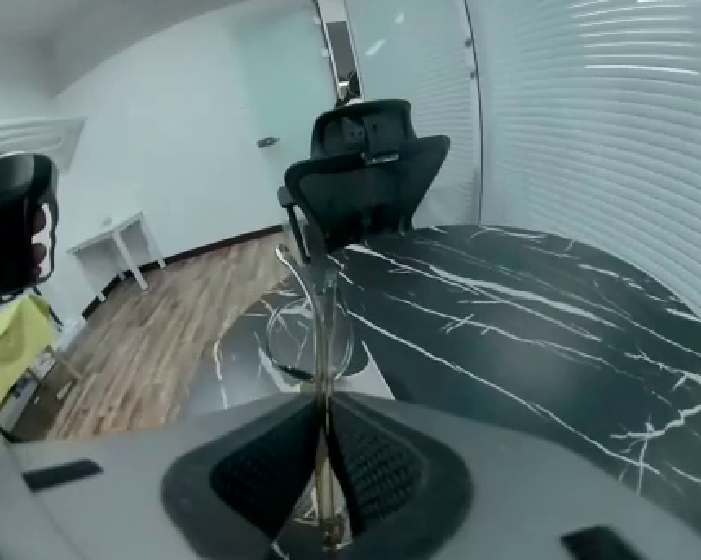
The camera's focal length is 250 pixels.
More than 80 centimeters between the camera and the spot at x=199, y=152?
yep
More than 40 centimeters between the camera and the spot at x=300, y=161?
yep
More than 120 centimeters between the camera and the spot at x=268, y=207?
yep
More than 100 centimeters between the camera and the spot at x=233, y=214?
yep
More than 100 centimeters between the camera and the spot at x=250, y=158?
yep
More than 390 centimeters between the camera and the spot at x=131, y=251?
nope
